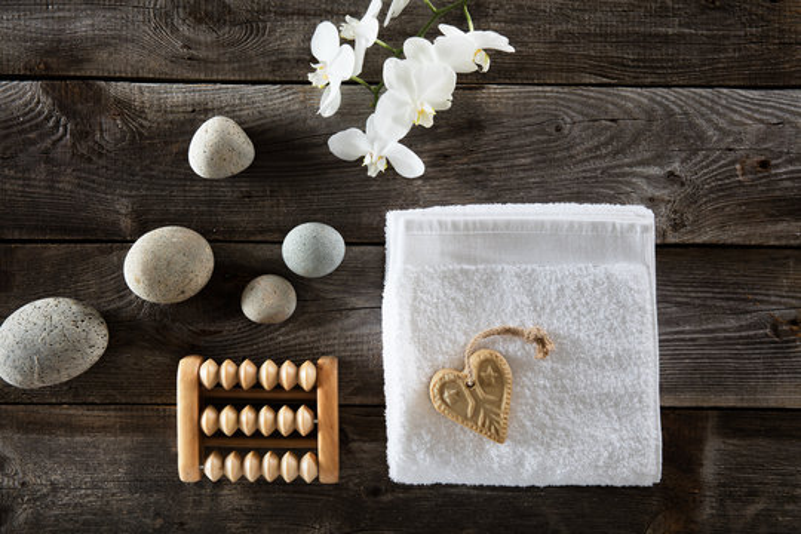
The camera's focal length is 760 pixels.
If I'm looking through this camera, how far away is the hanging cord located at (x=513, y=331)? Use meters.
0.667 m, roughly.

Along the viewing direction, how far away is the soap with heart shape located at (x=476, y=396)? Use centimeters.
Roughly 66.9 cm from the viewpoint.

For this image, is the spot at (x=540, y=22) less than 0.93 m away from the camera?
yep

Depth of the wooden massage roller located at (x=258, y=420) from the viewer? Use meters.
Depth: 0.693 m.

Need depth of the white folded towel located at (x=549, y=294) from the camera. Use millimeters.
683 mm.

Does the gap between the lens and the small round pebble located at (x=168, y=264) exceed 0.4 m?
yep

